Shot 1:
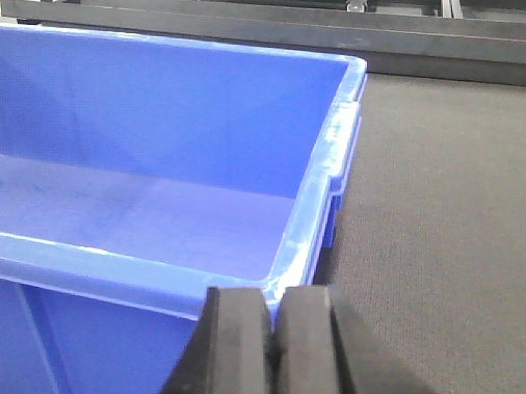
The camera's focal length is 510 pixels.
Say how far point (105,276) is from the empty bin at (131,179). 38.3 cm
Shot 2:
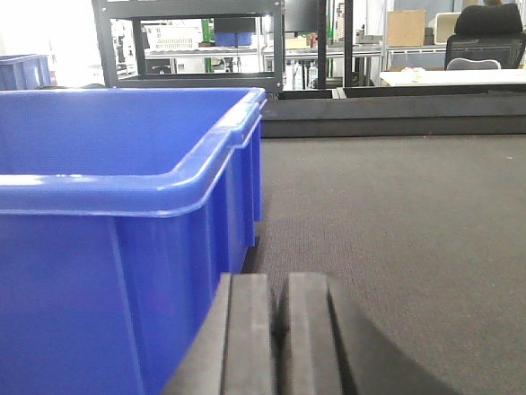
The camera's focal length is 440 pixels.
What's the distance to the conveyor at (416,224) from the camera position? 53.2 cm
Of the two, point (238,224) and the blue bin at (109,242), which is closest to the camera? the blue bin at (109,242)
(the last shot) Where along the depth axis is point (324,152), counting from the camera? 85.5 cm
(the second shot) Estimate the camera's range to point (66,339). 24.5 cm
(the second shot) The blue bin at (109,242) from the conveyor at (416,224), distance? 40.8 cm
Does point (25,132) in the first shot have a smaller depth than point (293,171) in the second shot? yes
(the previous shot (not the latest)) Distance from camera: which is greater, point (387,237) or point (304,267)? point (387,237)
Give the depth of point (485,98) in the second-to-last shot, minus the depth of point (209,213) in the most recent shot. 57.4 cm
